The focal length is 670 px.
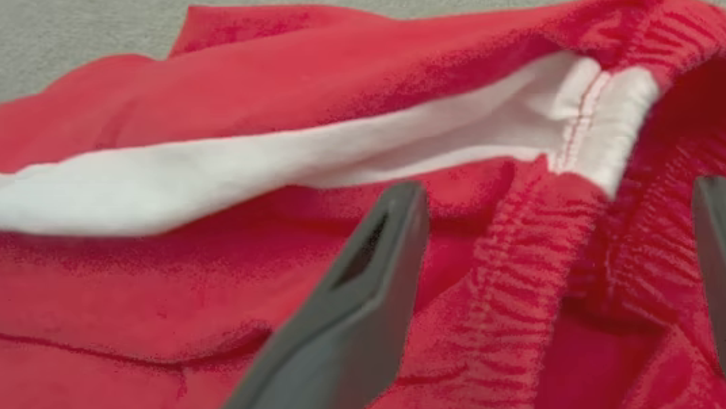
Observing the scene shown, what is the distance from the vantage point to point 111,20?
0.339m

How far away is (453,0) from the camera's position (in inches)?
10.79

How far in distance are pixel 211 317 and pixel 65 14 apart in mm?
260

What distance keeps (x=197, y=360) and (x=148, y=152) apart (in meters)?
0.046

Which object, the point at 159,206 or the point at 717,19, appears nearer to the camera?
the point at 717,19

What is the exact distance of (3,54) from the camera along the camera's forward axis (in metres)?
0.343

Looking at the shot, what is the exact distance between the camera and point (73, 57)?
1.053 feet

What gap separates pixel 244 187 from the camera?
0.458ft

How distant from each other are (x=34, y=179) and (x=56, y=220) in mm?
15

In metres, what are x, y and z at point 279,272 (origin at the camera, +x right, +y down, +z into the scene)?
(-0.016, 0.014, 0.153)

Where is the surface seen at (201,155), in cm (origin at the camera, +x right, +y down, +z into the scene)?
(-3.1, -1.0, 14.4)

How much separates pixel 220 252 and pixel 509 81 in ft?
0.254

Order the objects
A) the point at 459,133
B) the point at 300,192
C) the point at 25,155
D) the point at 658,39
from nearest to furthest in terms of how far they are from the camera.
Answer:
1. the point at 658,39
2. the point at 459,133
3. the point at 300,192
4. the point at 25,155

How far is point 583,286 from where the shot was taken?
12.9cm

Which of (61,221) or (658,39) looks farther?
(61,221)

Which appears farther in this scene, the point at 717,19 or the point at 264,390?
the point at 717,19

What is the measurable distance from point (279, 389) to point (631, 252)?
0.077 m

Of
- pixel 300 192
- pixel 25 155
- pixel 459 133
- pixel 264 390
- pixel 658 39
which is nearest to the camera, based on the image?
pixel 264 390

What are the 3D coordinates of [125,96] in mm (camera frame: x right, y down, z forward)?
(-55, -26, 176)

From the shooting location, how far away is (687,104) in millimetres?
118

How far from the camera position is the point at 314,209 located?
144mm

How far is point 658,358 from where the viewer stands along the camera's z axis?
0.120 metres
